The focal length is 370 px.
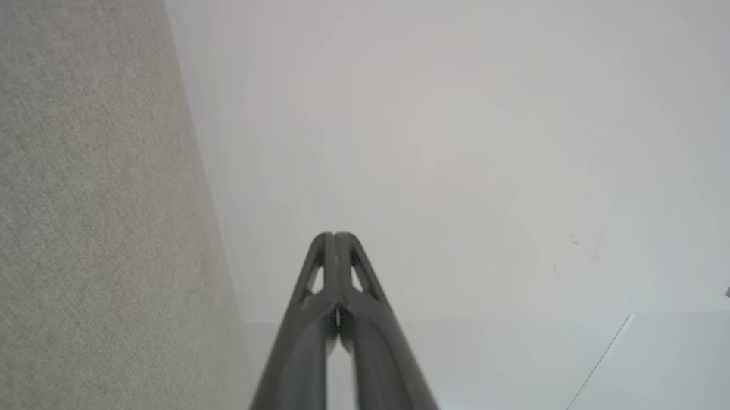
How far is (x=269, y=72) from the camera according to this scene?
54.1 centimetres

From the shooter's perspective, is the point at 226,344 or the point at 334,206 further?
the point at 334,206

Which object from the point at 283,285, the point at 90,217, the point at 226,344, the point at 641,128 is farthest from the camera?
the point at 283,285

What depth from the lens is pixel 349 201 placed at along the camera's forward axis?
0.678 m

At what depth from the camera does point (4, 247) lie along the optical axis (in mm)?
150

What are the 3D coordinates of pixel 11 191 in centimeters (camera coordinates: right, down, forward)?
(-15.7, -0.5, 15.4)

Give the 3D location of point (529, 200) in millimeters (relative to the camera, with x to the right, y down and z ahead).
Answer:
(278, -9, 657)

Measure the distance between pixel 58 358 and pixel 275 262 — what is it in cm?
58.8

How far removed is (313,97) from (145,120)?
32.6cm

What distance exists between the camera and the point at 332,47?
52.2cm

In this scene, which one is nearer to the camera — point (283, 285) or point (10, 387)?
point (10, 387)

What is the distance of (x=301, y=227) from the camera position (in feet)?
2.352

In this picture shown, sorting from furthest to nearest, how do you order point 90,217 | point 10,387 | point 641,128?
point 641,128 → point 90,217 → point 10,387

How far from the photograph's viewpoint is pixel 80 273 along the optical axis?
0.197 m

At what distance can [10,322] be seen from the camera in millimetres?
154

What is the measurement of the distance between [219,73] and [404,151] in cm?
31.1

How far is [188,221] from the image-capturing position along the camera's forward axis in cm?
35.3

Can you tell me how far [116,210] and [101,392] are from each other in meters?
0.109

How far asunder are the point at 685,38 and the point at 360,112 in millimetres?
454

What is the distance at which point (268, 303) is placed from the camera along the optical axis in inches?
33.32

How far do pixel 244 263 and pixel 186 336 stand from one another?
0.439m

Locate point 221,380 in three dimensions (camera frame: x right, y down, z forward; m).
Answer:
(-0.170, 0.210, 0.447)

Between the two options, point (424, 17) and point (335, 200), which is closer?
point (424, 17)
